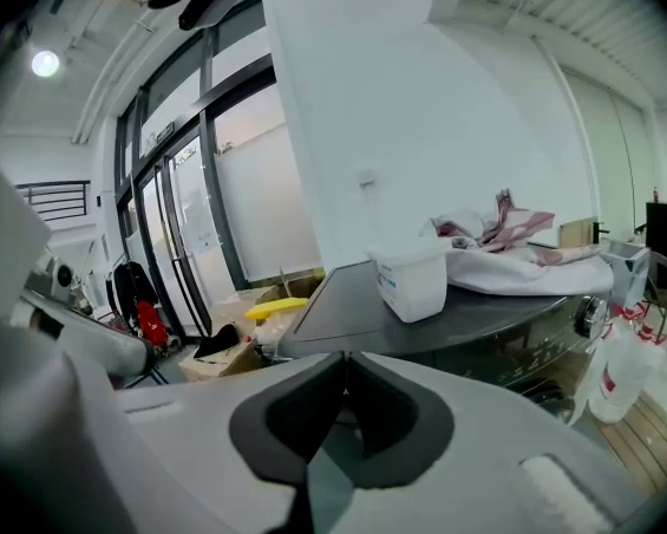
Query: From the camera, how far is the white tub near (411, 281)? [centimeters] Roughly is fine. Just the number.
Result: 17
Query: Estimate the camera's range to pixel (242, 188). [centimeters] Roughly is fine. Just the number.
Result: 140
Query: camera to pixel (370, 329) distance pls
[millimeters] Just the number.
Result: 224
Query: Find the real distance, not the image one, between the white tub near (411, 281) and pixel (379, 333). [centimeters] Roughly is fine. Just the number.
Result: 8
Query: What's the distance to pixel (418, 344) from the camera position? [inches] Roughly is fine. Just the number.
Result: 7
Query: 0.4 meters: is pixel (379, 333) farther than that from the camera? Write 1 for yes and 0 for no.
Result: 0
